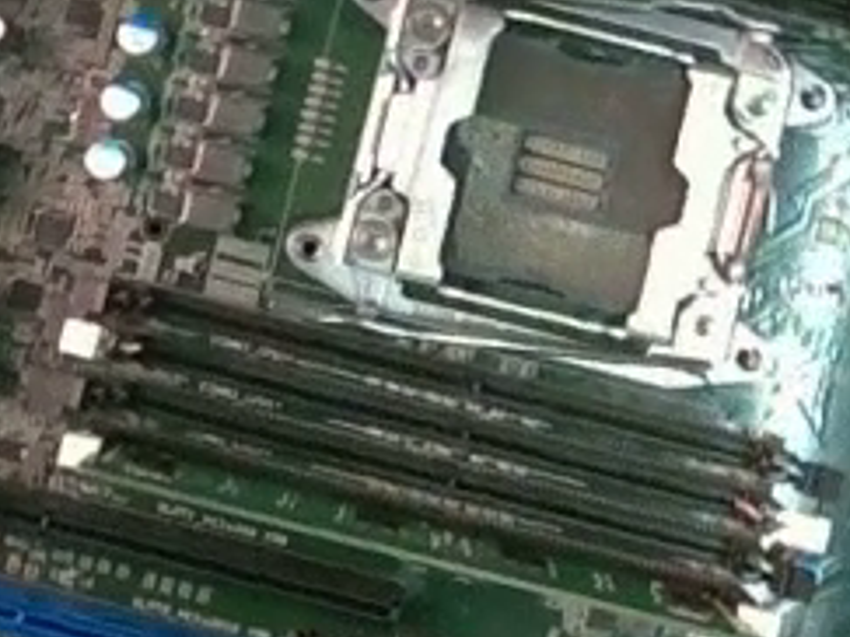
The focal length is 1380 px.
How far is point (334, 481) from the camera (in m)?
0.288
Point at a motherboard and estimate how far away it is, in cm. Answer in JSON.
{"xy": [491, 183], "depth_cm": 28.7}
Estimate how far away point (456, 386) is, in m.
0.285
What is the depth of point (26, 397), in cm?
29.2
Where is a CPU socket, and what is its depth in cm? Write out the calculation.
Pixel: (568, 148)
Edges: (361, 134), (768, 218)
Size in pixels = √((768 - 361)² + (218 - 134)²) = 416 px
True size ≈ 8.6 cm
Depth = focal length · true size / size in pixels = 1380 · 8.6 / 416 = 28.5 cm
